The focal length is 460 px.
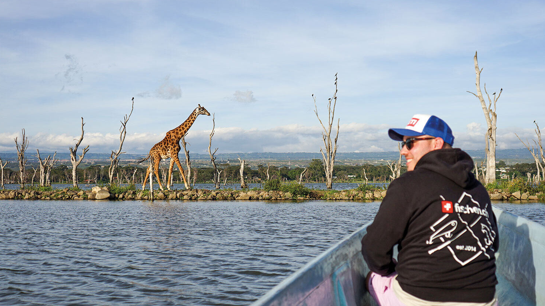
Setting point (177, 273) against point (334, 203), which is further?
point (334, 203)

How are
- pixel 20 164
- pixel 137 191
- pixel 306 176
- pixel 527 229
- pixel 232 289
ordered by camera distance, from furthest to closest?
pixel 306 176 → pixel 20 164 → pixel 137 191 → pixel 232 289 → pixel 527 229

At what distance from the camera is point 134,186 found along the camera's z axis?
35.1 m

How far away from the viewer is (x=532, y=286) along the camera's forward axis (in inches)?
160

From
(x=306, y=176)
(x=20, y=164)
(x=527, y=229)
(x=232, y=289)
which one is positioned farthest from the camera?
(x=306, y=176)

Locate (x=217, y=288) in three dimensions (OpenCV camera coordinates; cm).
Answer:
(-84, 208, 699)

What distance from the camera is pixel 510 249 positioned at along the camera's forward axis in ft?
15.5

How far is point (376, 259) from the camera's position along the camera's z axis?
9.59 feet

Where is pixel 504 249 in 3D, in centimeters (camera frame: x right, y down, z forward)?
(251, 104, 484)

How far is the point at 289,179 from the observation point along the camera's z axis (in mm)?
75852

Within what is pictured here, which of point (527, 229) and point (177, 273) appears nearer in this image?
point (527, 229)

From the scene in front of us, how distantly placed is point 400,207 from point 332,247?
2.88 ft

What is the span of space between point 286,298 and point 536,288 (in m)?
2.85

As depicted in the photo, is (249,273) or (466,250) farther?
(249,273)

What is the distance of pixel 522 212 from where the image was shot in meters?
18.5

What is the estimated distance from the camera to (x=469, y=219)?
8.72 feet

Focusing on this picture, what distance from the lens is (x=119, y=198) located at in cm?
3158

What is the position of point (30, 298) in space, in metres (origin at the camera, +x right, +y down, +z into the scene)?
(-3.46, 2.09, 6.66)

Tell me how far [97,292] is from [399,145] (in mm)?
29957

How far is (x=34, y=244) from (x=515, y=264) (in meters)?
11.0

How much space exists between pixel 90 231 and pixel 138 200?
52.1ft

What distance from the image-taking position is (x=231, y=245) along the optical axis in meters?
11.1

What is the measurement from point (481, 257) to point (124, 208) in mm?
22685
